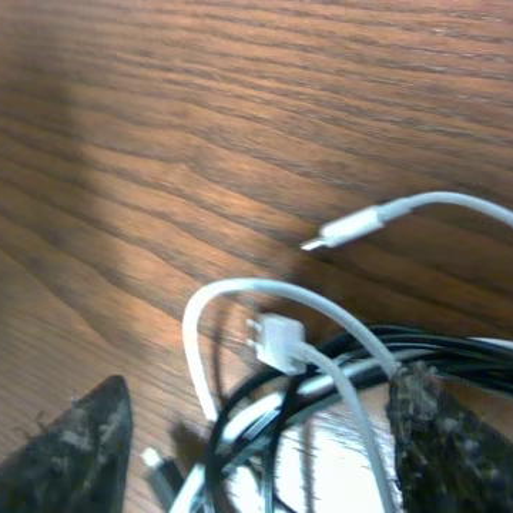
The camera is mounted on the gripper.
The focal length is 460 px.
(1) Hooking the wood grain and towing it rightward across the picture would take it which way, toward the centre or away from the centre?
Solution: Toward the centre.
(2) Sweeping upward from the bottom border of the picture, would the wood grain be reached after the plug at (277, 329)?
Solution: Yes.
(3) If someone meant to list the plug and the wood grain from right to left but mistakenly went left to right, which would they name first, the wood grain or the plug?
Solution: The wood grain.
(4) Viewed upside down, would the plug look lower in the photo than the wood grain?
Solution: No.
